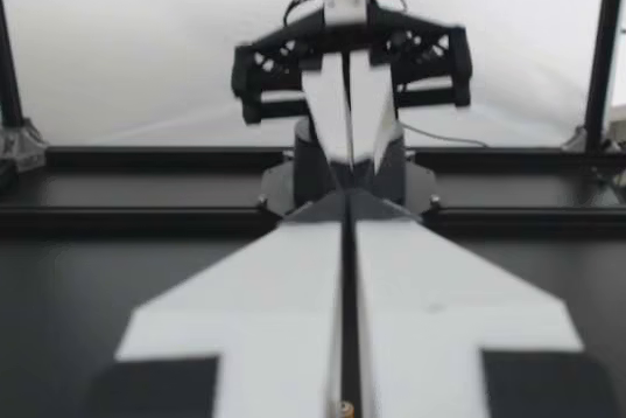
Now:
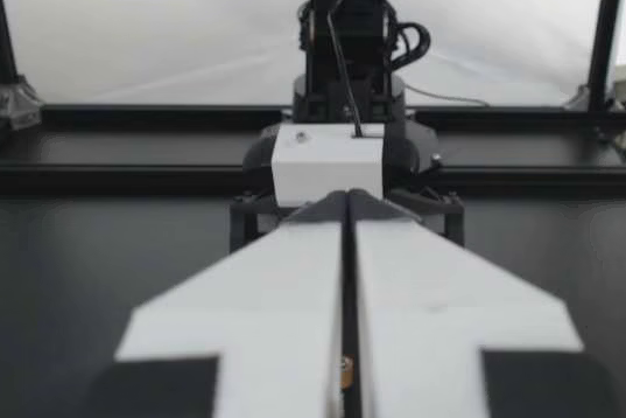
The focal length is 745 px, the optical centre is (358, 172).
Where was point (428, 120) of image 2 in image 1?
[427, 163]
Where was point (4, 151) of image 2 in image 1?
[8, 194]
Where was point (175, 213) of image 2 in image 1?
[178, 255]
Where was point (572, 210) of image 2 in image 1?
[571, 251]
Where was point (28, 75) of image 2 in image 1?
[33, 118]
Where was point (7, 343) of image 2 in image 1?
[11, 388]
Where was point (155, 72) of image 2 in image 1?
[159, 115]
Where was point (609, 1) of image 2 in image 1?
[604, 44]
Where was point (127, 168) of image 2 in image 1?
[131, 211]
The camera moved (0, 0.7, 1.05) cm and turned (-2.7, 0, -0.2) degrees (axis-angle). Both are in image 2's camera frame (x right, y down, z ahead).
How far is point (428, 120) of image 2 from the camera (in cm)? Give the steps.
In image 1: (427, 163)
Lens distortion: small
Corrected for the turn = (427, 163) rotated by (2.7, 0, 0.2) degrees = (427, 128)
Disparity in y = 128 - 120 = 8 px, too small to triangulate
Depth ≈ 89.4 cm
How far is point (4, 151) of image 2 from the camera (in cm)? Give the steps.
In image 1: (8, 194)
Lens distortion: small
Corrected for the turn = (8, 194) rotated by (2.7, 0, 0.2) degrees = (8, 158)
Disparity in y = 158 - 151 = 7 px, too small to triangulate
Depth ≈ 84.4 cm
